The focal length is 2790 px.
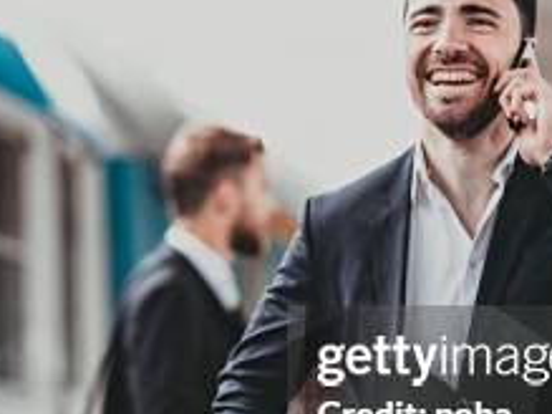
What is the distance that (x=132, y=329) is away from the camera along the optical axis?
5434 millimetres

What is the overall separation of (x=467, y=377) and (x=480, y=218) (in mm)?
249

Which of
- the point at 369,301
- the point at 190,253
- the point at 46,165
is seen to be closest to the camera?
the point at 369,301

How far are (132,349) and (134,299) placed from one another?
104 mm

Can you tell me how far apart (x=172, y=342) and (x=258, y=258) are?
1.52 feet

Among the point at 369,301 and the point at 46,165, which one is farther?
the point at 46,165

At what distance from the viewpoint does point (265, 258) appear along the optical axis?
5.75 meters

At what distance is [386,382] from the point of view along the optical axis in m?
4.33

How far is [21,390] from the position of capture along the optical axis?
30.8ft

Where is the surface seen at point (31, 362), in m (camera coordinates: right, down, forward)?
(-0.84, 0.53, 9.58)

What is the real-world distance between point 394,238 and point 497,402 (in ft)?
0.97

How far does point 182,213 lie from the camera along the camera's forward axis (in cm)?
550

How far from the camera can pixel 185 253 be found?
17.9 feet

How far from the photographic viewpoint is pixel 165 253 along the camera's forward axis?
17.9ft

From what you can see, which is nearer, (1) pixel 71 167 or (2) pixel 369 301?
(2) pixel 369 301

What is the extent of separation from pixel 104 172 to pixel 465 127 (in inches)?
240

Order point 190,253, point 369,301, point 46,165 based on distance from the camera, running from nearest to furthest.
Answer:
1. point 369,301
2. point 190,253
3. point 46,165

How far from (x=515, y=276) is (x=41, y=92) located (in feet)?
18.1

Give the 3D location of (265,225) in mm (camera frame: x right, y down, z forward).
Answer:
(-20, 37, 5509)

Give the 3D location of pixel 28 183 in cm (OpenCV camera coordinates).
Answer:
(-85, -8, 965)

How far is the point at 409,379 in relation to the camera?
4.28m

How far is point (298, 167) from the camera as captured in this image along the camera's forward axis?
220 inches

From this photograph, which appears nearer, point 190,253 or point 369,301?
point 369,301
